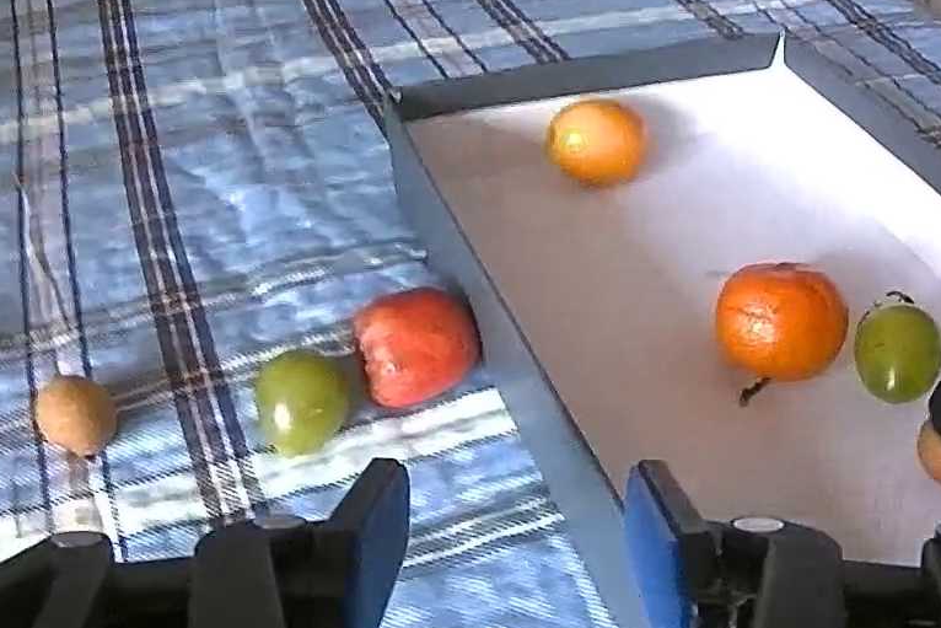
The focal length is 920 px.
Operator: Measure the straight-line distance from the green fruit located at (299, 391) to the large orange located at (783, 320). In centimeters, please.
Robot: Around 13.4 cm.
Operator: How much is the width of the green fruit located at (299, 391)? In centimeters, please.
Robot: Around 2.6 cm.
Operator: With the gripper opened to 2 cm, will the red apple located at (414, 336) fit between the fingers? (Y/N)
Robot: N.
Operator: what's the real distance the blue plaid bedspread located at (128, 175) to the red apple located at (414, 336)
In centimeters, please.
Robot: Around 16.6 cm.
